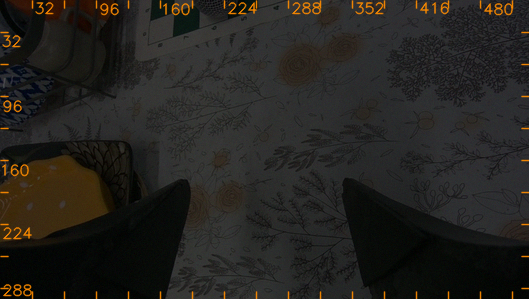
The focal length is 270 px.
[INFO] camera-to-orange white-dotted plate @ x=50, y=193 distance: 27.6 centimetres
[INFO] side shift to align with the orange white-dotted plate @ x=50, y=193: left by 22.4 centimetres
